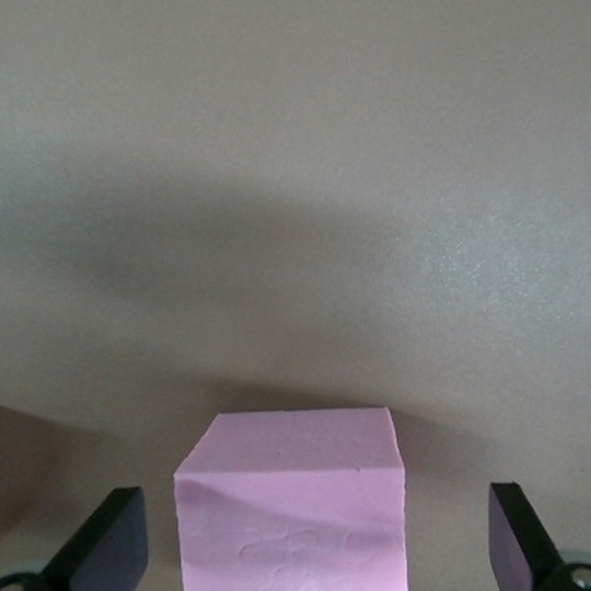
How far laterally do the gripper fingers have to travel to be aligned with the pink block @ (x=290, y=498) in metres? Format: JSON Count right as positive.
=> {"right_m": -0.006}
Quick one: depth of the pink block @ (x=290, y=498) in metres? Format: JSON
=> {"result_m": 0.149}
